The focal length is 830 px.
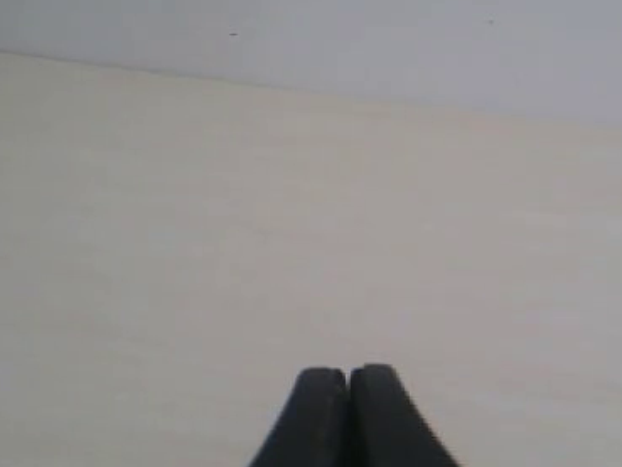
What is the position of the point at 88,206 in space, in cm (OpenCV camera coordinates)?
(-14.0, -1.7, 53.0)

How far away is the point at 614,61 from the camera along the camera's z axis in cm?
67.3

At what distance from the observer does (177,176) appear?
1.882ft

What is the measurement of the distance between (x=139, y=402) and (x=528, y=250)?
0.271 meters

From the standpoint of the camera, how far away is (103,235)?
1.654ft

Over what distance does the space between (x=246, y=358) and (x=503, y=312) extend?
5.99 inches

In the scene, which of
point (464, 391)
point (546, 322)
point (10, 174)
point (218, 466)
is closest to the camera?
point (218, 466)

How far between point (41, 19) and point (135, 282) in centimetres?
34.4

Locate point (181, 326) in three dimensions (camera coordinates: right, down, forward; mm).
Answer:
(-68, 48, 438)

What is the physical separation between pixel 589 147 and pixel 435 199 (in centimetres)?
18.3

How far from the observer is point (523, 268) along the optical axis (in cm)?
51.5

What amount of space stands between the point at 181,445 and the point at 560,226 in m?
0.314

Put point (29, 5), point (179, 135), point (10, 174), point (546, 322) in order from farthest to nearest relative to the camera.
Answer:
point (29, 5), point (179, 135), point (10, 174), point (546, 322)

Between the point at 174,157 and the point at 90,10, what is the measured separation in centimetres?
18.9

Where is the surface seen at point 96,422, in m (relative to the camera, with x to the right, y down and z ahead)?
(-0.095, 0.084, 0.378)

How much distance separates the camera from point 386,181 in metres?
0.596

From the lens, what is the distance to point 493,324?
46.4 centimetres

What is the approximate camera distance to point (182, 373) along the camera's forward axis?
409 mm

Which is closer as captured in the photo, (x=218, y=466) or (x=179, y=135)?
(x=218, y=466)

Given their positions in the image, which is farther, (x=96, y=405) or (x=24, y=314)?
(x=24, y=314)

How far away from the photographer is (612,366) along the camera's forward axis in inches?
17.43

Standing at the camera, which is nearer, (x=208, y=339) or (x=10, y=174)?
(x=208, y=339)

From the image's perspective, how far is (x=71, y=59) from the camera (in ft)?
2.377
